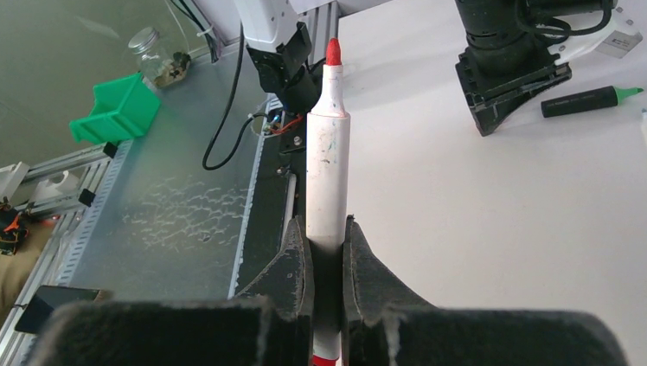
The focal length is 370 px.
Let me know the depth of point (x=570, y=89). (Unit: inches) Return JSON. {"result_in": 17.6}
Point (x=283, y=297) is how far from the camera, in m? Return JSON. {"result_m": 0.077}
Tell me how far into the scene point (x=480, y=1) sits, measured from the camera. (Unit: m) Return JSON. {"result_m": 0.316}
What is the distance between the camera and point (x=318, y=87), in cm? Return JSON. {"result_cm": 62.8}
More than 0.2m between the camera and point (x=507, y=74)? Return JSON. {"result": true}
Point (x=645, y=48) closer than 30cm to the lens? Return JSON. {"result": false}
